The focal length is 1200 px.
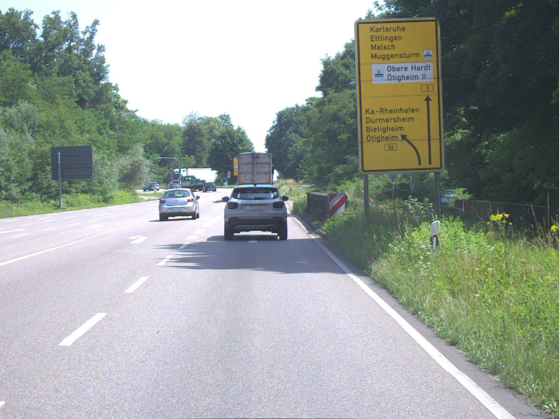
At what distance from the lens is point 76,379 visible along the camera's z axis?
378 inches

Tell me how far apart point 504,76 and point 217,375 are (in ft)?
62.1

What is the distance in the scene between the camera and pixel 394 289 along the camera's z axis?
17.8 m

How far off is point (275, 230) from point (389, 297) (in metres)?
15.7

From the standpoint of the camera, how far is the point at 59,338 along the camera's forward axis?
12.0 m

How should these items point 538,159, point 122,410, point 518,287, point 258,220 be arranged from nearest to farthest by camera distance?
point 122,410, point 518,287, point 258,220, point 538,159

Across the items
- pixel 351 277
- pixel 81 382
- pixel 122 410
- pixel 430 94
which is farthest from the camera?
pixel 430 94

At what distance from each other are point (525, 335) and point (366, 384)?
1.90 m

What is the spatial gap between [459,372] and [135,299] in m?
7.12

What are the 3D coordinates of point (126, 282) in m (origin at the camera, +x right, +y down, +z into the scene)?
(-2.40, 1.14, 18.87)

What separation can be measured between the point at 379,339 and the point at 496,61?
17722 mm

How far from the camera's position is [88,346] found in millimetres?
11345

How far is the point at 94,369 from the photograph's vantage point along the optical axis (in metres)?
10.1

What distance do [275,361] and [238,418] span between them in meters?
2.62

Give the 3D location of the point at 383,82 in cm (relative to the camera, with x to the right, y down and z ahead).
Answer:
(258, -313, 2972)

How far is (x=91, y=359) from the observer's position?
10.6 meters

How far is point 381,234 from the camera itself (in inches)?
989

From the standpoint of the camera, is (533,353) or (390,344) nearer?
(533,353)

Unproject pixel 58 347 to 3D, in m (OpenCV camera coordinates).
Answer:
(-2.10, 1.30, 11.35)

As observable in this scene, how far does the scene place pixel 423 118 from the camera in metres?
29.7

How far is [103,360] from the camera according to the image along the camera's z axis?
34.9 ft

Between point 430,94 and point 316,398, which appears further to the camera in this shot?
point 430,94

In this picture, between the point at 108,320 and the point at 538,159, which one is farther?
the point at 538,159
